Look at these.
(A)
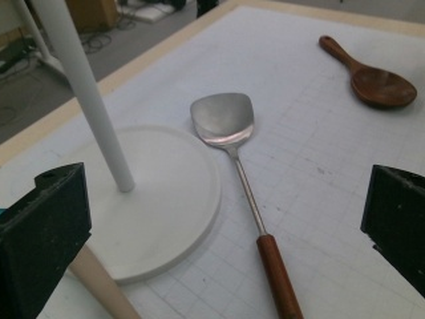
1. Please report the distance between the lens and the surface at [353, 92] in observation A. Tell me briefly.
Roughly 16.7 in from the viewpoint.
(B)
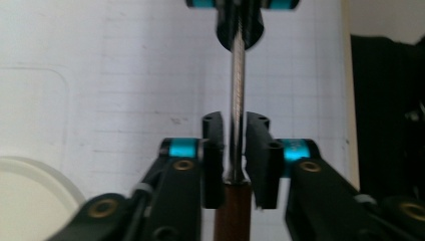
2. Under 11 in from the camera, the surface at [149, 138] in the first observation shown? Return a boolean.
False
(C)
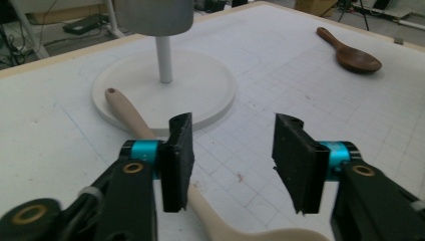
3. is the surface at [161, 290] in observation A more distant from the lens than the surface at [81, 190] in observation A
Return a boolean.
True
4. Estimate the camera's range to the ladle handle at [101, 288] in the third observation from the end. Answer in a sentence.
It's 8.9 in away.
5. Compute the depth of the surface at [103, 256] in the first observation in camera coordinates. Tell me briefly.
Close to 10.3 in.
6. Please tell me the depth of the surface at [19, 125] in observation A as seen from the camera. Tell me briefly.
56.8 in from the camera.
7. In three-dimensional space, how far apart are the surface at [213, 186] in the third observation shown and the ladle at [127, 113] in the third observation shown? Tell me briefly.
Straight line: 5.0 in.
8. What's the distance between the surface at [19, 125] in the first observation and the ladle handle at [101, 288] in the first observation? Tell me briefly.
Looks like 61.0 in.
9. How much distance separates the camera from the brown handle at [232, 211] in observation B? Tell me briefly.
Somewhere near 3.5 in.
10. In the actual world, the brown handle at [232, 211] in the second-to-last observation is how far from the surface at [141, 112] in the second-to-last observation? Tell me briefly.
6.0 in
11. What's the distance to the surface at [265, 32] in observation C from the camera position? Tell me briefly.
Somewhere near 20.5 in.
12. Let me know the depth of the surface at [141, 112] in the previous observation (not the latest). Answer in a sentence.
The surface at [141, 112] in the previous observation (not the latest) sits about 8.3 in away.
